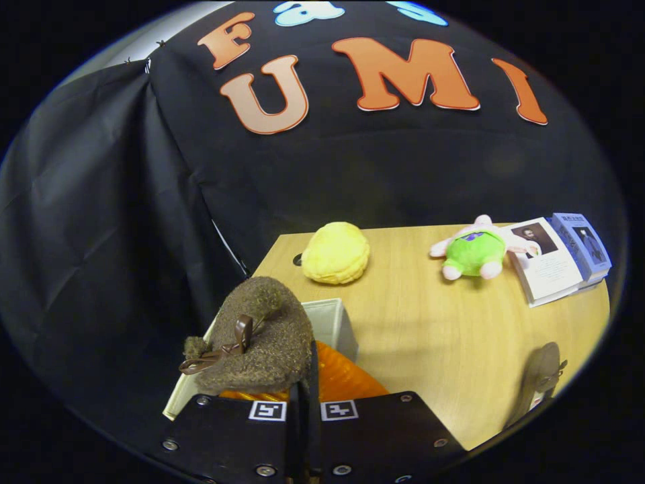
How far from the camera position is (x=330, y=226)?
1.703 feet

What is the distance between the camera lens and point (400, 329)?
1.198 ft

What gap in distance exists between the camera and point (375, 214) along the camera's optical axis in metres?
0.717

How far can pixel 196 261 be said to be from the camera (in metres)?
0.768

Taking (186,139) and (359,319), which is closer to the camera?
(359,319)

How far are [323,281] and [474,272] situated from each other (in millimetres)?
324

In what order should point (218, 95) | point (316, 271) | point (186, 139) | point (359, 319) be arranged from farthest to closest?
point (186, 139) > point (218, 95) > point (316, 271) > point (359, 319)

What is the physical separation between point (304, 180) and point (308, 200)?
0.286ft

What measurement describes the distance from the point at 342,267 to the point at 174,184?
2.375 ft

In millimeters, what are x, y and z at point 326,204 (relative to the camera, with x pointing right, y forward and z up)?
(16, 757, 152)

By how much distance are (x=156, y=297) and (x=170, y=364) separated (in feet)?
1.061

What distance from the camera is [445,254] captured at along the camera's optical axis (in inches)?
17.46

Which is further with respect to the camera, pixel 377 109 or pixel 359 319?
pixel 377 109

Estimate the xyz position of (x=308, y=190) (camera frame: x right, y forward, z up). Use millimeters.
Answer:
(-48, 744, 205)

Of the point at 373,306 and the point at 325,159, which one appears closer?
the point at 373,306

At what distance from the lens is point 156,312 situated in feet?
1.961

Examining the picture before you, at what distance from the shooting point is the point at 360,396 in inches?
2.90

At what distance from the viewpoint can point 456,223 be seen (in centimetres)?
62.8

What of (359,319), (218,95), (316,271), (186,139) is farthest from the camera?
(186,139)

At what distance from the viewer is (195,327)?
744 mm

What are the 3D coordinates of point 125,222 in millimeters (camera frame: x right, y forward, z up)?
(-670, 527, 89)

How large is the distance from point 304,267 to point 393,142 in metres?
0.466

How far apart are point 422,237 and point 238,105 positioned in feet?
2.507
